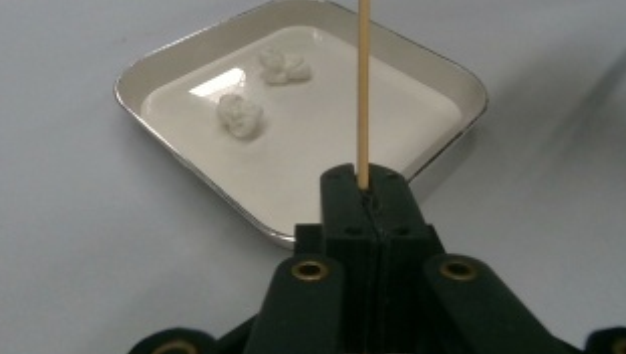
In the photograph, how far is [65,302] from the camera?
158mm

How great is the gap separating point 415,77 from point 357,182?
0.563 ft

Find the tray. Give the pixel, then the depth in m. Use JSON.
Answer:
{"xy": [290, 17], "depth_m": 0.285}

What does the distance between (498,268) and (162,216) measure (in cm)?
14.2

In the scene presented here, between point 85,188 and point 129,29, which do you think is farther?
point 129,29

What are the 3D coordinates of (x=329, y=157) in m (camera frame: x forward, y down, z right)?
(0.212, -0.009, 0.008)

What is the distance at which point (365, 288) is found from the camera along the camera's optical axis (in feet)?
0.263

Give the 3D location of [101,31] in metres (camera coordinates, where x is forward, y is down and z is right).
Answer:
(0.276, -0.093, -0.134)

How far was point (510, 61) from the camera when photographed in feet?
0.922

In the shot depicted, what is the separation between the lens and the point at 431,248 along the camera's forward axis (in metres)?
0.080

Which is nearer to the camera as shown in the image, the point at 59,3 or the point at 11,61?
the point at 11,61

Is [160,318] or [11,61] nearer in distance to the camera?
[160,318]

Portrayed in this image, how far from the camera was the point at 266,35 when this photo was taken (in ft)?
0.911

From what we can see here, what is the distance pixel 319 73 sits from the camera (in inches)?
10.08

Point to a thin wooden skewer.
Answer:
(365, 55)

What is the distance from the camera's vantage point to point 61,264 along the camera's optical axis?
16.8 centimetres

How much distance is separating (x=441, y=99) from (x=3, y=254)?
221 millimetres

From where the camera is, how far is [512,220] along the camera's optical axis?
195mm
